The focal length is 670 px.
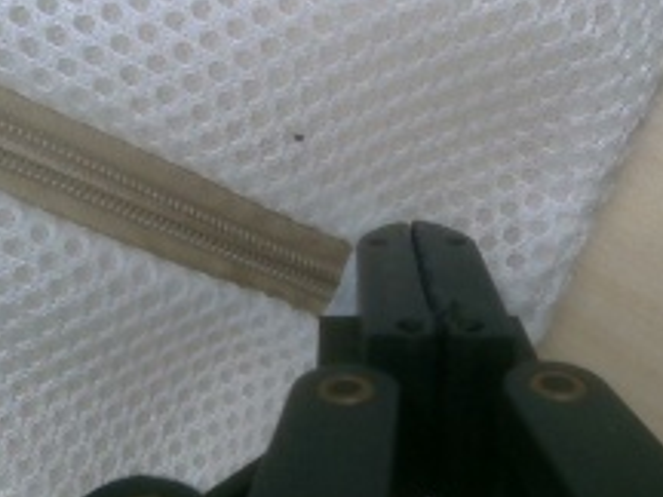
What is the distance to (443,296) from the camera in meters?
0.080

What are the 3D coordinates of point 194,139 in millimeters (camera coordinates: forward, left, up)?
(102, 21, 17)

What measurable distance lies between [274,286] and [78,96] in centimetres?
5.1

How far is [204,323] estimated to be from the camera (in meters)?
0.105

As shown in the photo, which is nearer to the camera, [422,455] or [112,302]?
[422,455]

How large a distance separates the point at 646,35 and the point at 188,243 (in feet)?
0.277

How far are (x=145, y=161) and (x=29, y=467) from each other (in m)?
0.069

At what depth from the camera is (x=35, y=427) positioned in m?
0.128

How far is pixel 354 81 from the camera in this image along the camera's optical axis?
0.324ft

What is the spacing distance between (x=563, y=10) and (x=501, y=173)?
3.1 cm

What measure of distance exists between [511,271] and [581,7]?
0.047 m

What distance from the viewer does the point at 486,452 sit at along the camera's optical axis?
0.239 ft

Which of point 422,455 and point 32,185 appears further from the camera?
point 32,185

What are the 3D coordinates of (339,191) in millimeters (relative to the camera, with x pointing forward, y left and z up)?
(101, -1, 9)

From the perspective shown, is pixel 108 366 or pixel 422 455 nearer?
pixel 422 455

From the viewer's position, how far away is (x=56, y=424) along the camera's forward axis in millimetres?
118

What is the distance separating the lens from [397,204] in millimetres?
102

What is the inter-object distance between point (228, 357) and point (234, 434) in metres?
0.012

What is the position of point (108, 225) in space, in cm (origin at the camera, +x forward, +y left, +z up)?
(10.5, 3.5, 0.4)

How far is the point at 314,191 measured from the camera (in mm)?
102

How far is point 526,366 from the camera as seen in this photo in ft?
0.229
